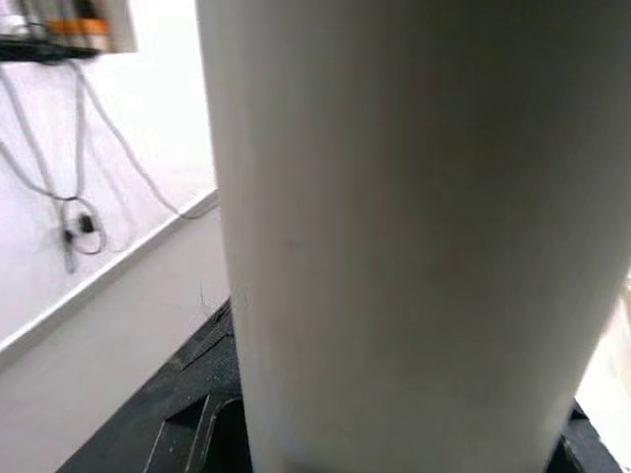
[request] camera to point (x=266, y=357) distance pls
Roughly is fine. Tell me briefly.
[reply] Estimated at 2 in.
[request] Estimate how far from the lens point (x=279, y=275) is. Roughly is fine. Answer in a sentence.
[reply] I'd say 2 in.
